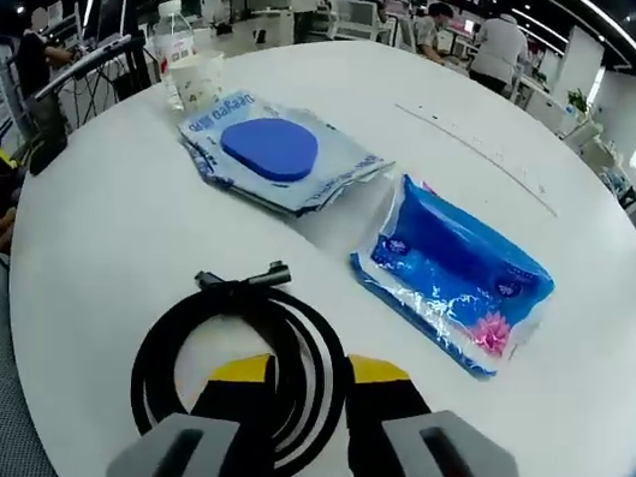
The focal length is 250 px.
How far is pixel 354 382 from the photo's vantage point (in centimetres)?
8.4

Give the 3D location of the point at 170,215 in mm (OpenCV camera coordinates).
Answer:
(-116, -19, 176)

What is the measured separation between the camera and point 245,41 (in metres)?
3.496

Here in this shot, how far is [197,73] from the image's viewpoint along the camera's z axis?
219mm

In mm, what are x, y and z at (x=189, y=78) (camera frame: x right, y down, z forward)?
(-142, -183, 219)

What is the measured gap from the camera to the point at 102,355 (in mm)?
105

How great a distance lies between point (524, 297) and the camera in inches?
4.82

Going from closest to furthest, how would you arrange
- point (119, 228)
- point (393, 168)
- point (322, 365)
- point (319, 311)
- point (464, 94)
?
point (322, 365) → point (319, 311) → point (119, 228) → point (393, 168) → point (464, 94)

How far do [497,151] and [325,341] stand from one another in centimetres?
36.1

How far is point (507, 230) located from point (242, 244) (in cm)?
23.6

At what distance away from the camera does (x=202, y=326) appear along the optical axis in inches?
5.07

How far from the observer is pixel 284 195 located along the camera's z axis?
181 mm

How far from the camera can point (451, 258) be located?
0.478ft

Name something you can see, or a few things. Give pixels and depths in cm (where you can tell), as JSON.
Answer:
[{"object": "pale pack", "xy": [277, 161], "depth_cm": 20.3}, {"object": "table", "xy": [592, 182]}, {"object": "blue wipes pack", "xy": [456, 275], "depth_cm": 14.7}, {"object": "coiled cable", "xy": [160, 359]}]

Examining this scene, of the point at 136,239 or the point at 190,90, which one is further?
the point at 190,90

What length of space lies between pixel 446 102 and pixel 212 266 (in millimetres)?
468

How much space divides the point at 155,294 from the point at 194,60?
11.23 inches

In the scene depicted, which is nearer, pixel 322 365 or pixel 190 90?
pixel 322 365
